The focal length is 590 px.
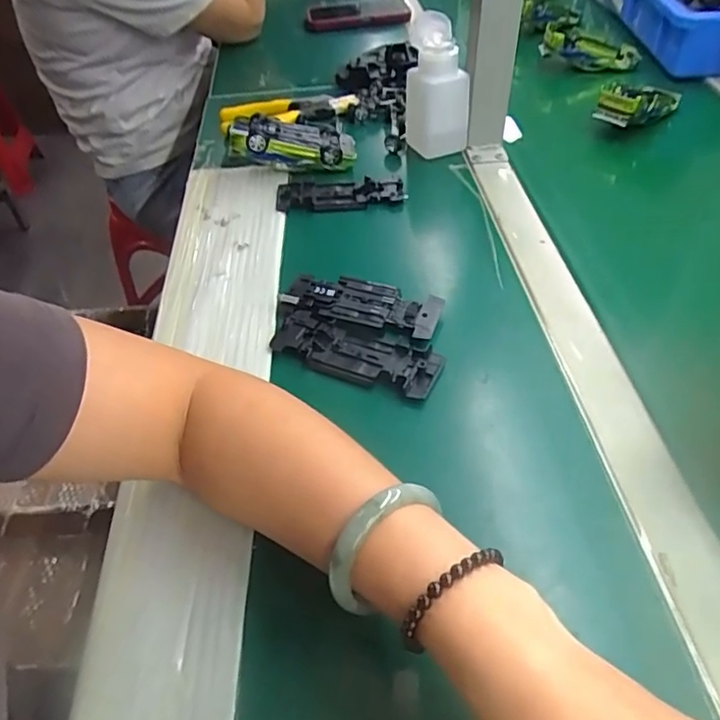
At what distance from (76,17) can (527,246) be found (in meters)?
0.767

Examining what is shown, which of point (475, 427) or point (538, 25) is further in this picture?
point (538, 25)

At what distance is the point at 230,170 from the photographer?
0.641 m

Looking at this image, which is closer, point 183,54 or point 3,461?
point 3,461

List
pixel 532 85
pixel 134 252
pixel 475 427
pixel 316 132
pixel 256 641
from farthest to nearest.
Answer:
pixel 134 252
pixel 532 85
pixel 316 132
pixel 475 427
pixel 256 641

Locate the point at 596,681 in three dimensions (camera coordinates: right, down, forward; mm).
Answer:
(85, 115, 211)

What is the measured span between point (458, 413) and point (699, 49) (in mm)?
598

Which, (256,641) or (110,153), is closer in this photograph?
(256,641)

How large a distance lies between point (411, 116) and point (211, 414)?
18.07 inches

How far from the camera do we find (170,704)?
0.935ft

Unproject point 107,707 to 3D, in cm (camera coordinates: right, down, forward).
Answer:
(-12.2, 16.7, 28.4)

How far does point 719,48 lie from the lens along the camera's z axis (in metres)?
0.756

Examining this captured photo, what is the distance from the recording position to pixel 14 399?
0.818ft

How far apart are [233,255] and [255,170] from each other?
5.95 inches

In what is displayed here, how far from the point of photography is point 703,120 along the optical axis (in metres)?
0.710

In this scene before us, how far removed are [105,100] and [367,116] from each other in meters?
0.502

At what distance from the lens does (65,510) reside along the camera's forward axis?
0.576m

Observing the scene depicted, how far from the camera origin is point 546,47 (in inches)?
31.61

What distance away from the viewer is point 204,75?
107.7 cm

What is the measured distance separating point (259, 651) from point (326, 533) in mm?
91

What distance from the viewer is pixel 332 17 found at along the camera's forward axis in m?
0.953

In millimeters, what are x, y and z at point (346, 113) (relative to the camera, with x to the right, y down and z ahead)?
(-17, -307, 733)

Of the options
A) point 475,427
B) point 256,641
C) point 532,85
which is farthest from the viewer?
point 532,85
